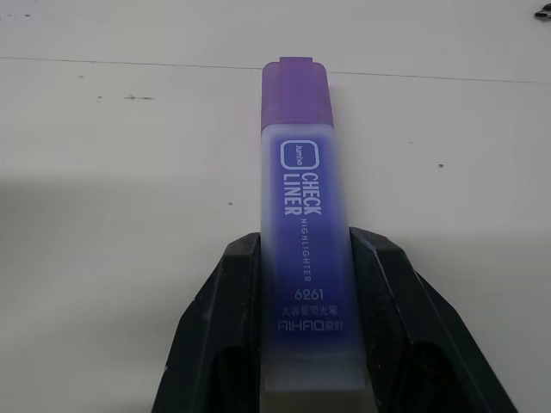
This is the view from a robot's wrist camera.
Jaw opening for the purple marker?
around 23 millimeters
